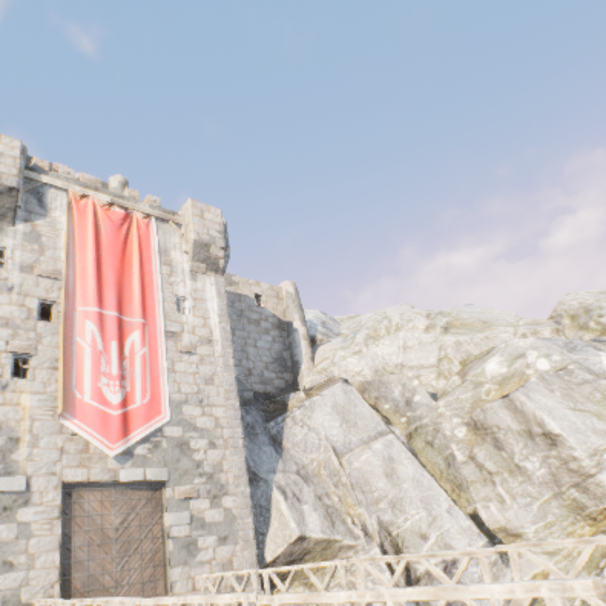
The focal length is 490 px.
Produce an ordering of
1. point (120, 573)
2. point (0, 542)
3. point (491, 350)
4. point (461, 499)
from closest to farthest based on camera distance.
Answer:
point (0, 542), point (120, 573), point (461, 499), point (491, 350)

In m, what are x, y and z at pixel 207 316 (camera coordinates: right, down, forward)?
(-3.57, 0.58, 17.98)

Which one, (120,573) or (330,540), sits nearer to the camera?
(120,573)

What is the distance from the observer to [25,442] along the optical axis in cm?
1196

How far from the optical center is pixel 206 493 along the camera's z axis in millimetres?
14639

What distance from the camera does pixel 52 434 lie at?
41.0 feet

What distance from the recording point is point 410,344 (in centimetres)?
2438

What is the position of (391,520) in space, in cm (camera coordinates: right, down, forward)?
(319, 794, 1732)

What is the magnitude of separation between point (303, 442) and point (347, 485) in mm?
2558

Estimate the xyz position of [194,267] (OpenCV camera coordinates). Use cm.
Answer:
(-418, -126, 1856)

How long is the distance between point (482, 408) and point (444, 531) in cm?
576

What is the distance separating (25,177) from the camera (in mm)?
15604

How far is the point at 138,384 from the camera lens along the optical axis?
14.7m

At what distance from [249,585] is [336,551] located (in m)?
3.41

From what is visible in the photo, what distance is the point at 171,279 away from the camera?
1765 centimetres

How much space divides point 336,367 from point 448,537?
30.3ft

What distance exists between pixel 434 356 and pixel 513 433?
5.54 m

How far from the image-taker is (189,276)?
18285mm

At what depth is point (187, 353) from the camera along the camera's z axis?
16.6 metres

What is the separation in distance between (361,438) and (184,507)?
8.41 meters

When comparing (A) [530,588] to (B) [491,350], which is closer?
(A) [530,588]

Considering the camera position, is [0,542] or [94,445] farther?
[94,445]

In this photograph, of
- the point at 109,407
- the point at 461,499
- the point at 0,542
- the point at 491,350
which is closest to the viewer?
the point at 0,542
